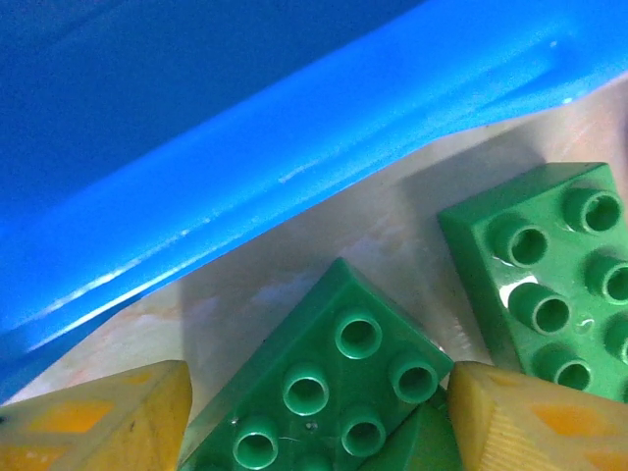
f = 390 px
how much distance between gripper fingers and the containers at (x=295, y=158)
6.7 centimetres.
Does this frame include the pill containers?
Nope.
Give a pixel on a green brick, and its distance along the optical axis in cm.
(x=334, y=377), 8.1 centimetres
